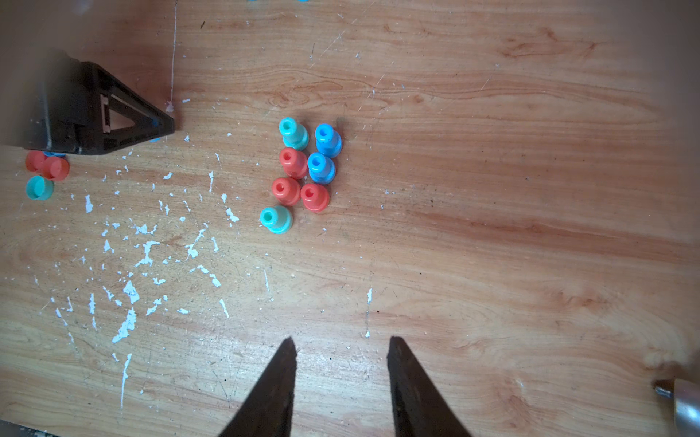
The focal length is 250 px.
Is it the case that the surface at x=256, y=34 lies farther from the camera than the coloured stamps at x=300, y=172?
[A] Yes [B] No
A
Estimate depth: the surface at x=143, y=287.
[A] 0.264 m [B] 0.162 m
A
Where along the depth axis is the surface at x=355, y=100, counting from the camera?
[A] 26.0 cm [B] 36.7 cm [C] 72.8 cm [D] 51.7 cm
A
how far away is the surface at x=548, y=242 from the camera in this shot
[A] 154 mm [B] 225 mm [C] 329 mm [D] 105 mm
B
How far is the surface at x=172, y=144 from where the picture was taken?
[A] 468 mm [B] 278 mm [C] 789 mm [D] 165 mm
B
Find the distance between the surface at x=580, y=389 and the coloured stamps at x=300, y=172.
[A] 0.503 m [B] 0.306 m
B
